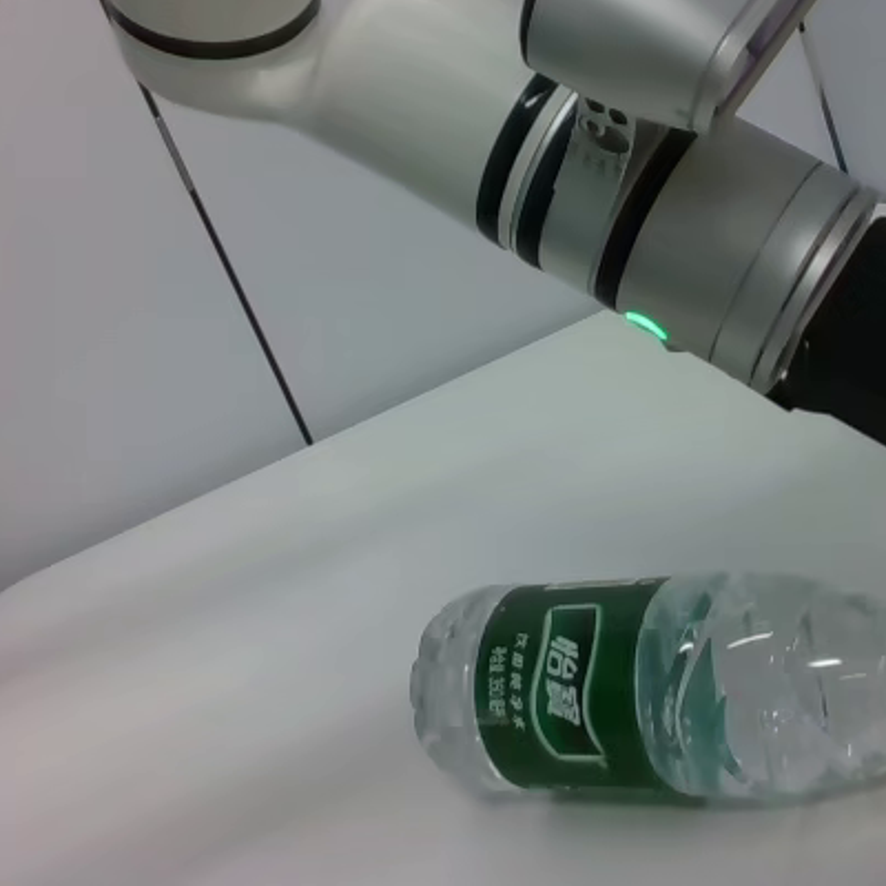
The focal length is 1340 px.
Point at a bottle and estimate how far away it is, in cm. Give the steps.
Pixel: (732, 687)
Edge pixels: (728, 574), (728, 798)
Size in pixels = 798 - 574 = 224 px
True size ≈ 5.8 cm
Distance from the camera = focal length * true size / size in pixels = 1340 * 5.8 / 224 = 34.7 cm
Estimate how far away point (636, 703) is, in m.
0.355
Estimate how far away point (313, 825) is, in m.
0.438
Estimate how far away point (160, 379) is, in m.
0.803
